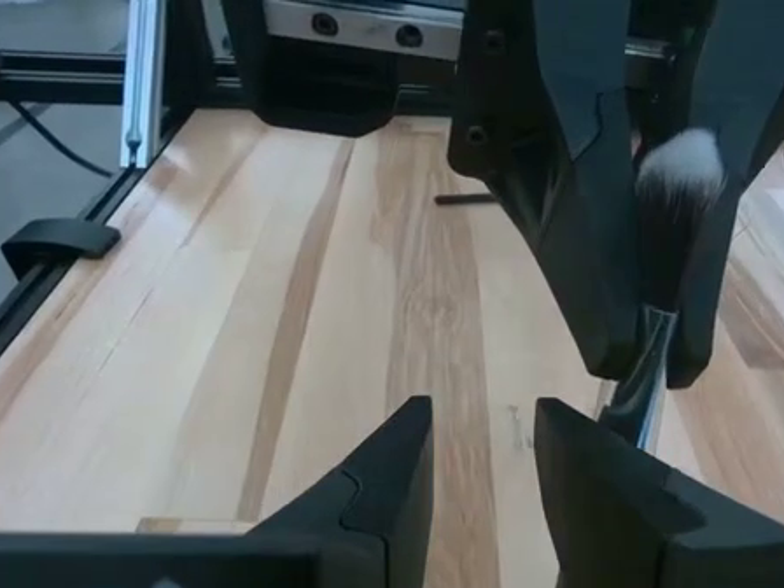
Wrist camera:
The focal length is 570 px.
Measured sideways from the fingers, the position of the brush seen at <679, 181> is 3 centimeters right.
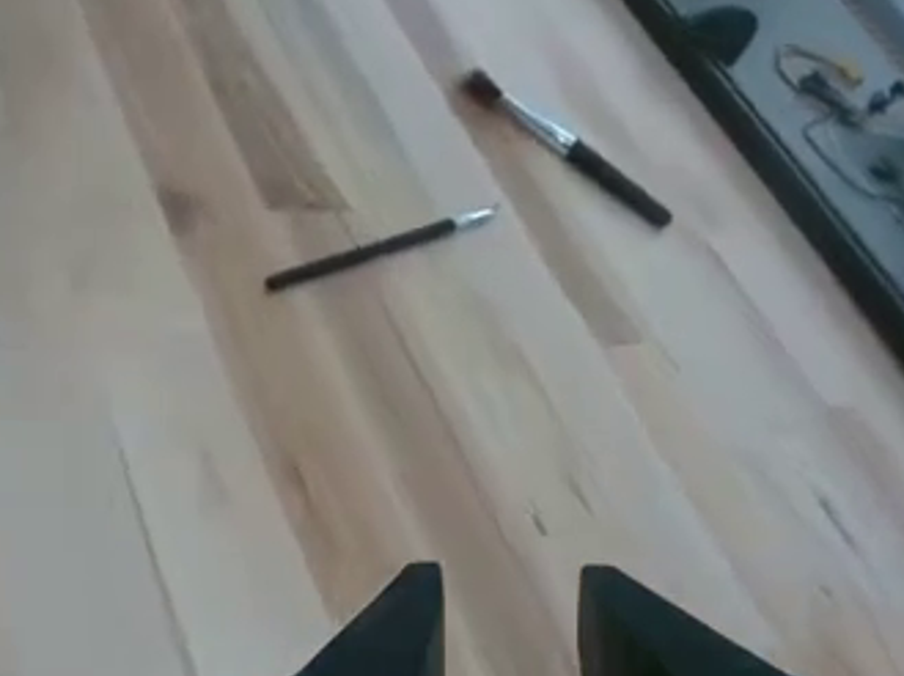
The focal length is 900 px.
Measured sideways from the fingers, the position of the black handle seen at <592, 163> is 8 centimeters right.
